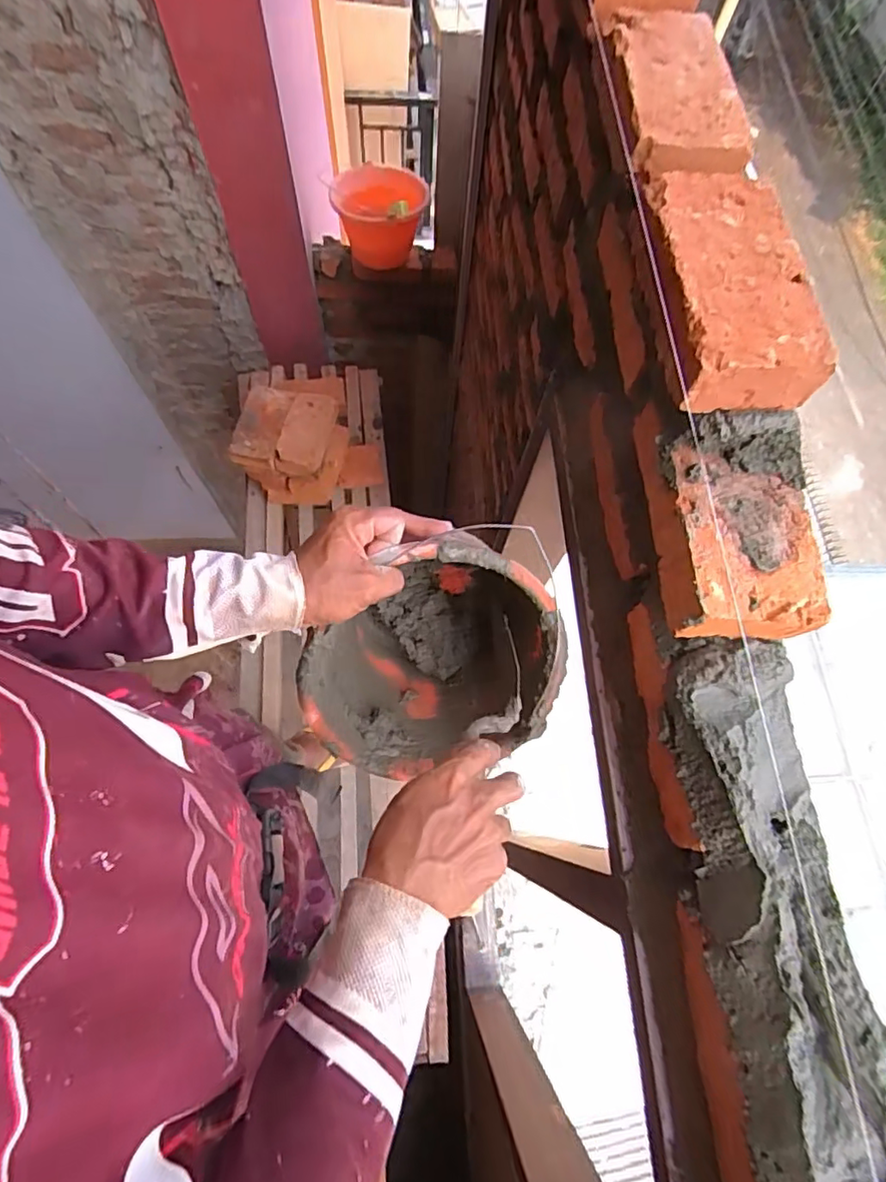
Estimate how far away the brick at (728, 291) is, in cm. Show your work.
Edge pixels: (721, 174), (763, 410)
Real size ~ 17.7 cm
Apparent size = sqrt((763 - 721)**2 + (410 - 174)**2) = 240 px
Focal length ~ 570 px
Depth = focal length * real size / apparent size = 570 * 17.7 / 240 = 42.0 cm
